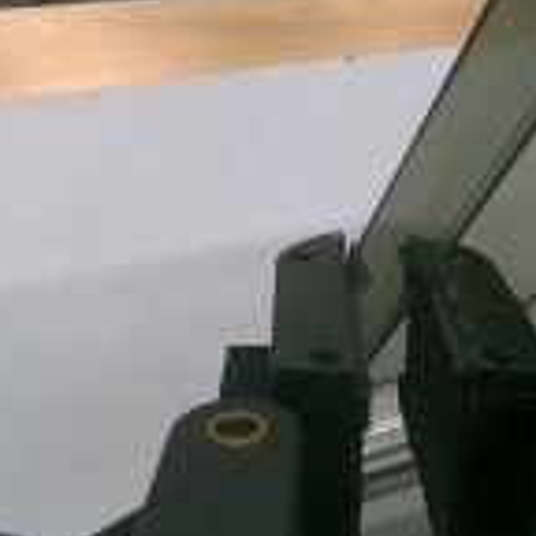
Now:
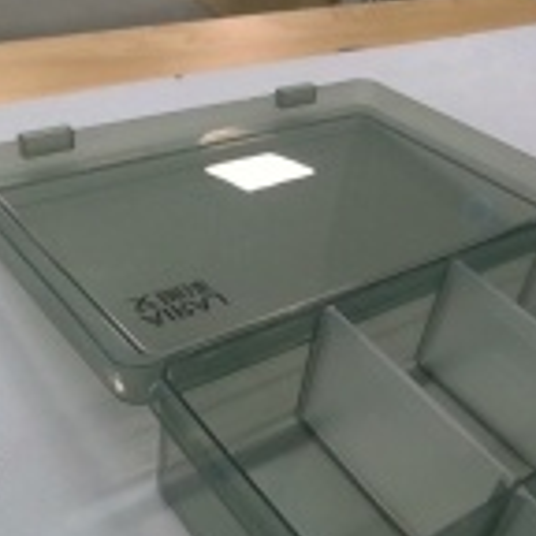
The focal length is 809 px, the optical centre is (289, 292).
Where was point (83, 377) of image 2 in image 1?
hidden
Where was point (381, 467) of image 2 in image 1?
out of view
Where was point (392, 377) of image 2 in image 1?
out of view
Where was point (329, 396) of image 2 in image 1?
out of view
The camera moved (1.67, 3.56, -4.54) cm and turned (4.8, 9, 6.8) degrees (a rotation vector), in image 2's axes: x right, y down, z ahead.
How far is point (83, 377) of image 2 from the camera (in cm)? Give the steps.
In image 1: hidden, so can't triangulate
Estimated depth ≈ 23.0 cm
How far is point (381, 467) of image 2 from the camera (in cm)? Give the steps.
In image 1: out of view, so can't triangulate
Estimated depth ≈ 20.3 cm
